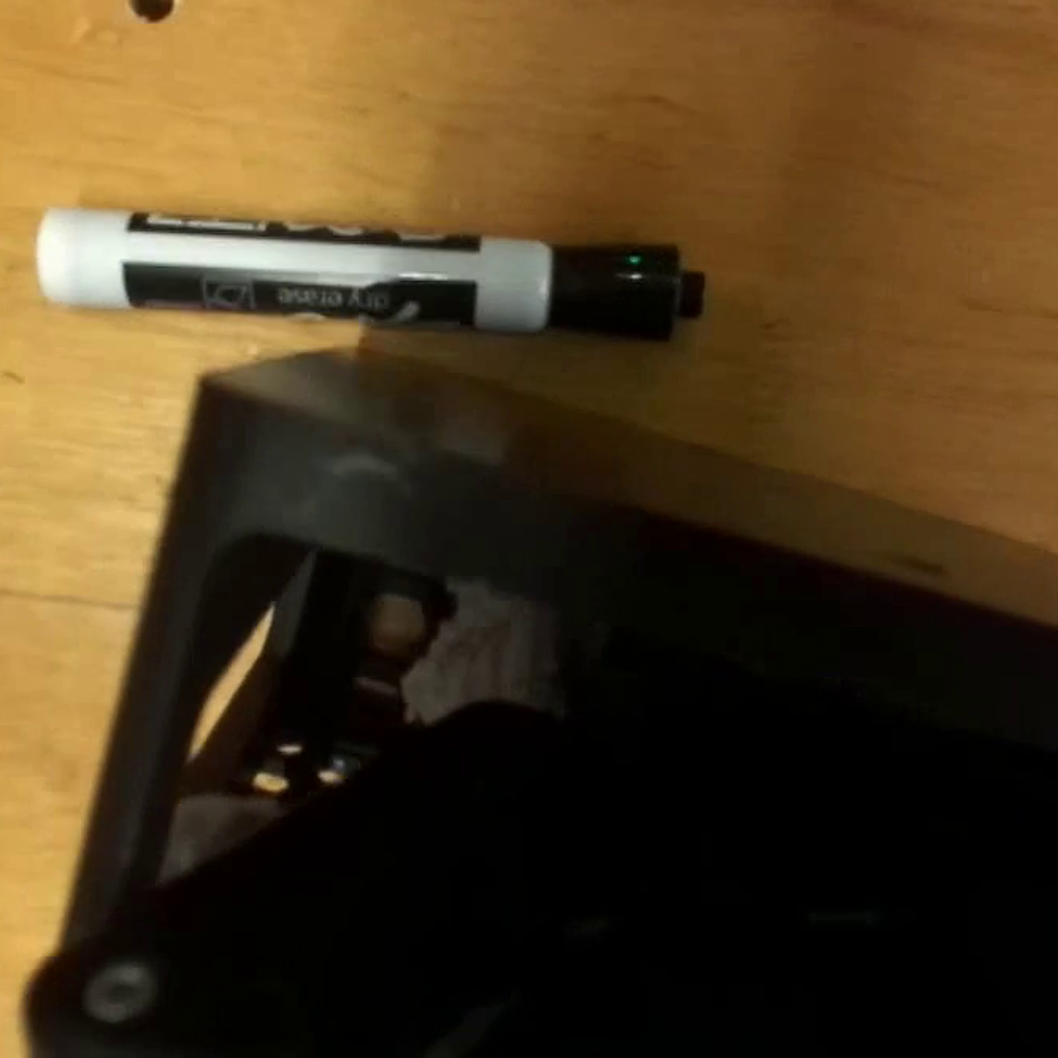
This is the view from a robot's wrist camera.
**wondering how long the black-and-white marker @ (118, 259) is
Roughly is fine.**
A ruler laid along the black-and-white marker @ (118, 259) would read about 12 centimetres.

**Does the black-and-white marker @ (118, 259) measure wider than 3 centimetres across? (yes/no)**
no

**From where this photo was taken, how far away is the black-and-white marker @ (118, 259)? Roughly is fine.**
Relative to the camera, the black-and-white marker @ (118, 259) sits at a depth of 21 centimetres.

